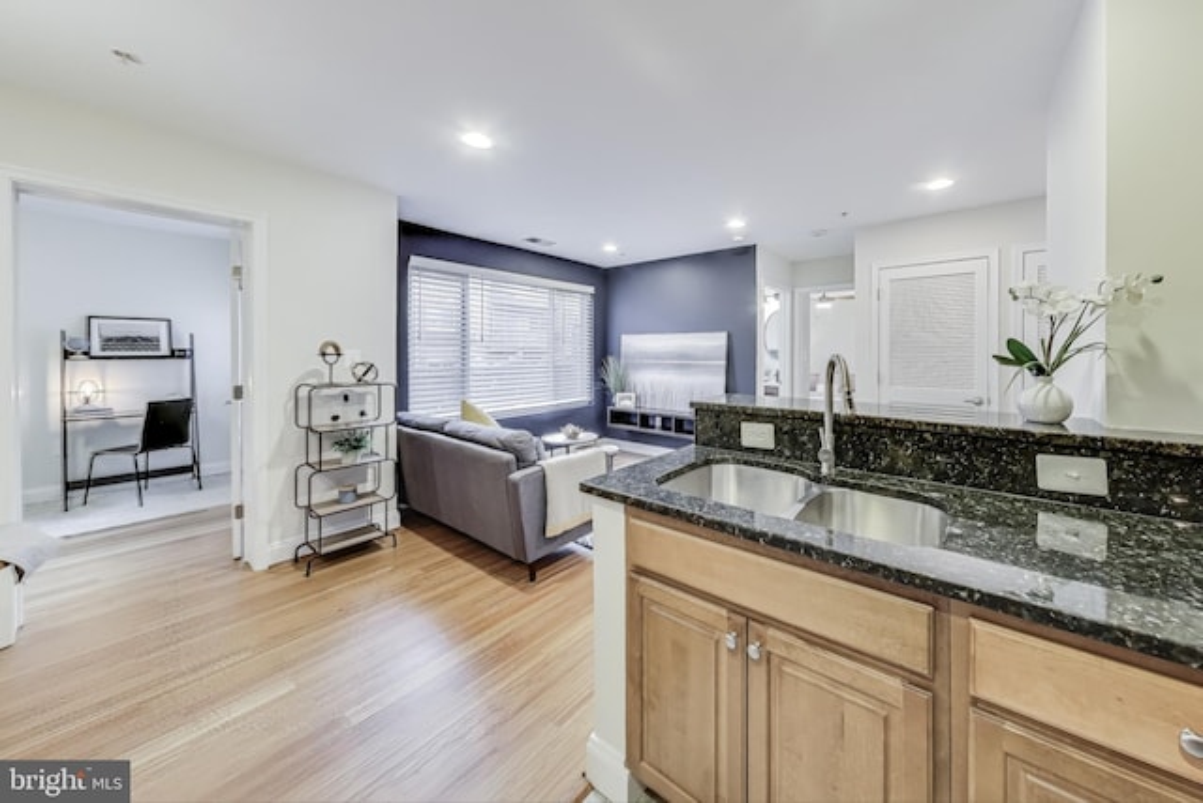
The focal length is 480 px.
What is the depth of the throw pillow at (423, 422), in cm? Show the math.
Edges: (396, 417), (445, 425)
True size ≈ 38.4 cm
Apparent size = √((445 − 396)² + (425 − 417)²) = 50 px
Distance = focal length × true size / apparent size = 480 × 38.4 / 50 = 368.6 cm
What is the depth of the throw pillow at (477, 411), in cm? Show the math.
Edges: (460, 414), (500, 425)
True size ≈ 36.2 cm
Apparent size = √((500 − 460)² + (425 − 414)²) = 41 px
Distance = focal length × true size / apparent size = 480 × 36.2 / 41 = 423.8 cm
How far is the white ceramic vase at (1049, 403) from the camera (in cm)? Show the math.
Edges: (1018, 400), (1073, 400)
True size ≈ 15.7 cm
Apparent size = 1073 − 1018 = 55 px
Distance = focal length × true size / apparent size = 480 × 15.7 / 55 = 137.0 cm
